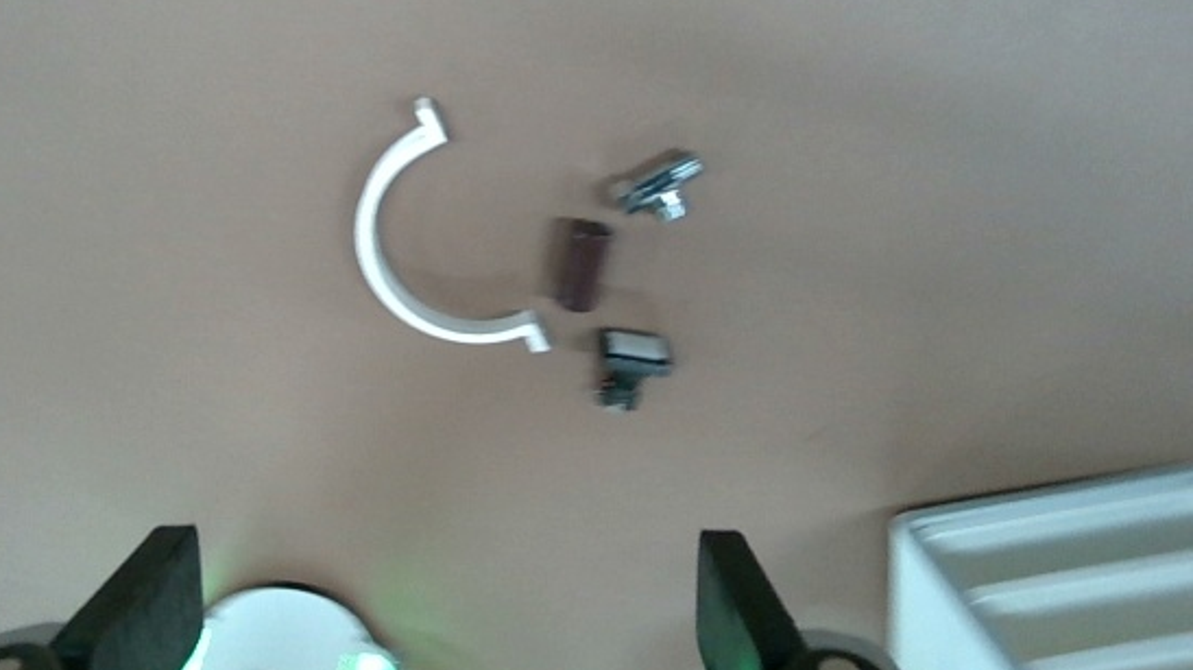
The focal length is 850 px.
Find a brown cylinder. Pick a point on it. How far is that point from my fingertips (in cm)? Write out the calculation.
Where the fingertips would meet: at (448, 577), depth ≈ 16.4 cm
Brown cylinder: at (589, 238), depth ≈ 58.2 cm
Forward = object depth - fingertip depth = 58.2 - 16.4 = 41.8 cm
Right of the fingertips ≈ 7.1 cm
Down from the fingertips ≈ -7.5 cm
Straight-line distance = sqrt(forward^2 + right^2 + down^2) = sqrt(41.8^2 + 7.1^2 + (-7.5)^2) = 43.1 cm
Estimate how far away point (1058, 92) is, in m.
0.577
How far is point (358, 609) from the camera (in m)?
0.739
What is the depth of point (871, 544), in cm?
73.2
